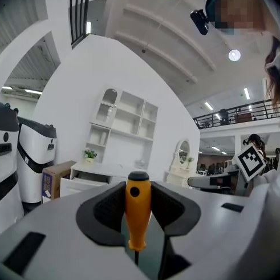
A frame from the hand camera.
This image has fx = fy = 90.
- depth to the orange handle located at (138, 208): 8.2 centimeters.
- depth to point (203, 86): 433.9 centimeters.
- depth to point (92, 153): 90.3 centimeters.
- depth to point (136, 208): 8.3 centimeters.
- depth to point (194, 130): 233.5 centimeters.
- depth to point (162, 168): 171.8 centimeters.
